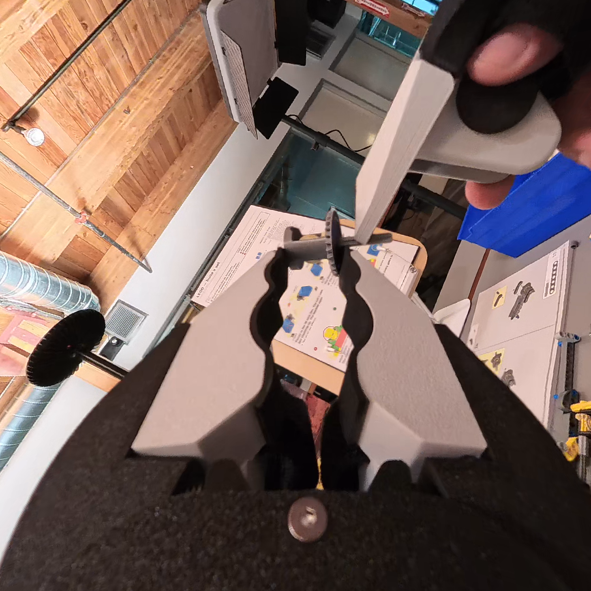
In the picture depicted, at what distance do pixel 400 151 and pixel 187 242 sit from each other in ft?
14.43

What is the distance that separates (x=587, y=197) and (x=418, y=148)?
1.426ft

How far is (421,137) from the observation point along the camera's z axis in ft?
0.36

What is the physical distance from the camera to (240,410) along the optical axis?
0.233 feet

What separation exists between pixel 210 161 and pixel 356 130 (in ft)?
7.21

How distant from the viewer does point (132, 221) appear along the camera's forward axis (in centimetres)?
418.1

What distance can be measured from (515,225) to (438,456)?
21.01 inches

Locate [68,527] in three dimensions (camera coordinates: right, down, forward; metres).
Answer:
(-0.036, 0.037, 0.055)

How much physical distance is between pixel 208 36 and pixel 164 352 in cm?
74.9

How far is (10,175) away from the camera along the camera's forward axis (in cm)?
260.9

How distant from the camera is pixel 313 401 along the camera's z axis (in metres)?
0.54

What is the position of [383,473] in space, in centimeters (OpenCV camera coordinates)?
(1.6, 3.2, 5.8)

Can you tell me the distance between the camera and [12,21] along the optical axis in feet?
5.99

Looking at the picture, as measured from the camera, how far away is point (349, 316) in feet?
0.34

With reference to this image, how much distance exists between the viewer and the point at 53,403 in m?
3.58

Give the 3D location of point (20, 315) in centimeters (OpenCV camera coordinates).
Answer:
(-208.8, 15.6, 262.6)

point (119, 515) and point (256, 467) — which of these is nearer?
point (119, 515)

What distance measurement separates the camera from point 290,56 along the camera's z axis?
83.5cm

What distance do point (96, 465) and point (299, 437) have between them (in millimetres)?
55
